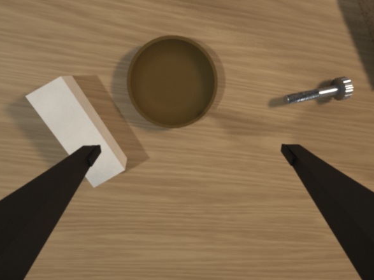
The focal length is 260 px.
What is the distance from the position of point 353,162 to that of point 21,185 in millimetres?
367

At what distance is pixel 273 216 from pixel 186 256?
0.374 feet

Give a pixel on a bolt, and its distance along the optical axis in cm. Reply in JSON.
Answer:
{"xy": [336, 89], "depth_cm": 26.1}

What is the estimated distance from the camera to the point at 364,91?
11.25 inches

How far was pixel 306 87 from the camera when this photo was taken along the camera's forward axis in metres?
0.27

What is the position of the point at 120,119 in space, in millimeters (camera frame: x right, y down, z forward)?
(-65, -20, 251)

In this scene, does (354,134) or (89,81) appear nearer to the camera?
(89,81)

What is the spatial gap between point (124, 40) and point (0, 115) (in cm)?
13.2

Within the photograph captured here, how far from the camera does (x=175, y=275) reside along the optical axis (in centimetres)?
30.8

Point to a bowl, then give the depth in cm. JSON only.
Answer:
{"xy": [172, 81], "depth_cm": 24.5}

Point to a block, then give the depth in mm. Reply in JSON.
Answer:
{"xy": [77, 126], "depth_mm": 214}

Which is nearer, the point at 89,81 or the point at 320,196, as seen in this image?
the point at 320,196

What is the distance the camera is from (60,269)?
28.2 centimetres

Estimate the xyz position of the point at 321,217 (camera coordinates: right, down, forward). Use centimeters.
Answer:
(16.8, 9.7, 32.1)

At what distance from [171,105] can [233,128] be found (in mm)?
73

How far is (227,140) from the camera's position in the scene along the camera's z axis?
274mm

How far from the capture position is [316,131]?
0.29 meters

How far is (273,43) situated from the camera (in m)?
0.26

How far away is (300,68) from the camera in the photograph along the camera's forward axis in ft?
0.88
